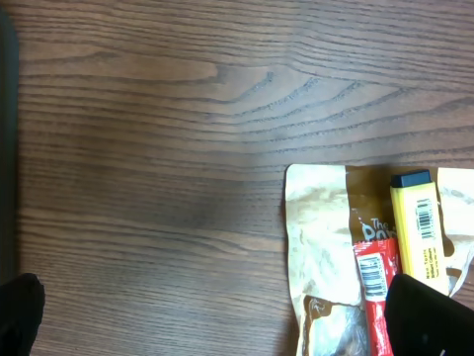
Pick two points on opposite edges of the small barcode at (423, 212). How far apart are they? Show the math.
Real span ≈ 2.5 cm
Edges: (422, 199), (426, 237)
Span in pixels = √((426 - 422)² + (237 - 199)²) = 38 px
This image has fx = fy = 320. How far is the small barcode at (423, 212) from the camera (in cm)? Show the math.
Depth = focal length × real span / span in pixels = 320 × 2.5 / 38 = 21.1 cm
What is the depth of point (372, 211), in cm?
22.7
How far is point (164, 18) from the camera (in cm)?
22.4
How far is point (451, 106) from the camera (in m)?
0.230
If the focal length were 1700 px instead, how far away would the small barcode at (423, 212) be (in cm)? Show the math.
Depth = focal length × real span / span in pixels = 1700 × 2.5 / 38 = 111.8 cm
